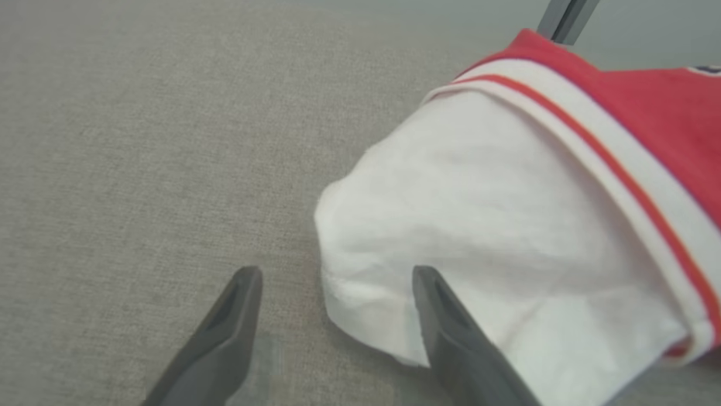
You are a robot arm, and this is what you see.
ok so the surface at (521, 177) and the surface at (210, 3), which one is further away from the camera in this shot
Answer: The surface at (210, 3), it's more distant.
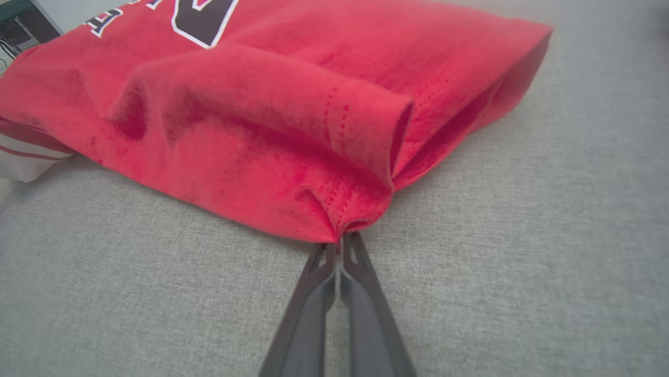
ok so the surface at (568, 159) and the surface at (488, 329), which one is further away from the camera in this shot
Answer: The surface at (568, 159), it's more distant.
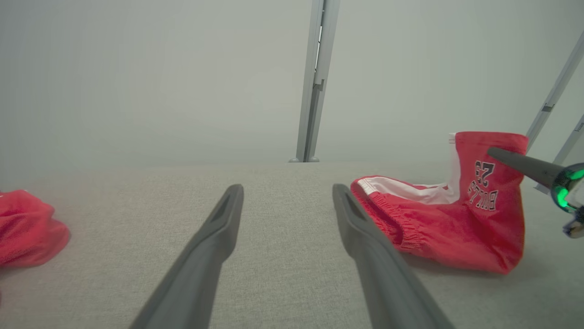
ok so the surface at (400, 141) and the surface at (269, 274), which one is further away from the camera in this shot
Answer: The surface at (400, 141), it's more distant.
